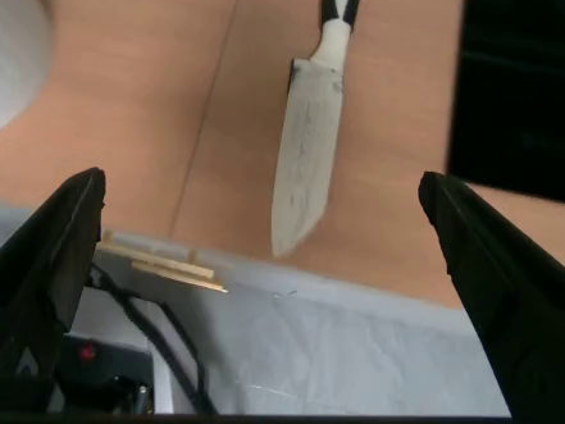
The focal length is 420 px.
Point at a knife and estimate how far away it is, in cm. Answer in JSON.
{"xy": [317, 73], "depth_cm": 32.4}
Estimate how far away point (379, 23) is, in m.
0.36
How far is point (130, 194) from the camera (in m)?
0.31
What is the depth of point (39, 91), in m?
0.34
